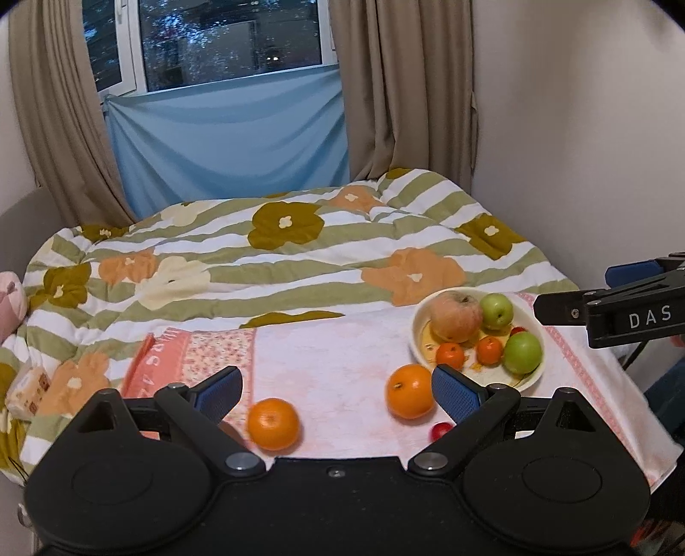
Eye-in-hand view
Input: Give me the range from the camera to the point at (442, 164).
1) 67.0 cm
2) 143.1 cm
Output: 2
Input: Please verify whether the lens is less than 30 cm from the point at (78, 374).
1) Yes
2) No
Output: 2
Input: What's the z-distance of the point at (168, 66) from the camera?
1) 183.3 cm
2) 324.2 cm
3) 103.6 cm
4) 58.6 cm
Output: 3
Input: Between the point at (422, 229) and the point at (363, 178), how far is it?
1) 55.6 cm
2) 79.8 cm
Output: 1
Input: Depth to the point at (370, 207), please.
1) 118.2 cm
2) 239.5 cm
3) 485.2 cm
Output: 1
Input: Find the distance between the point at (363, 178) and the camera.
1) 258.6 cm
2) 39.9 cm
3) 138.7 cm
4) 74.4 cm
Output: 3
